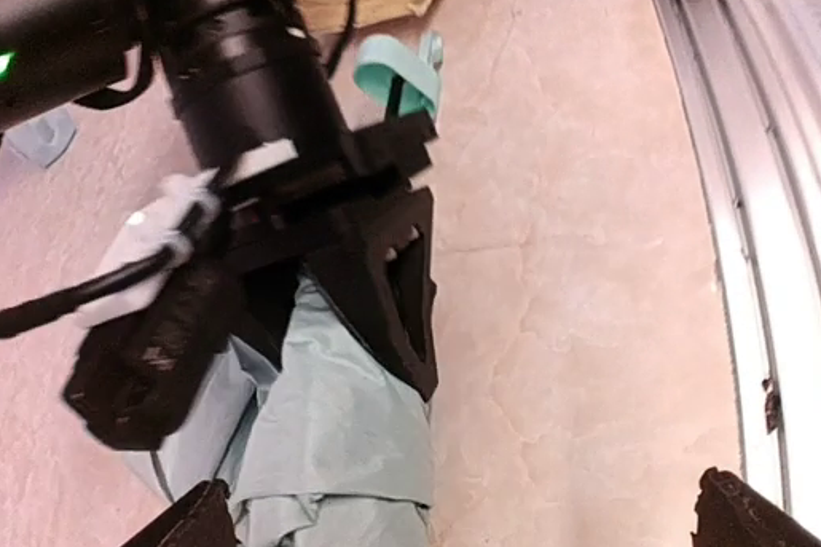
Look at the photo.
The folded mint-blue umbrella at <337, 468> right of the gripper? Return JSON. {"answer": false}
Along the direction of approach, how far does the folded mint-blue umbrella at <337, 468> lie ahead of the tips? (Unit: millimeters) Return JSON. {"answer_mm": 44}
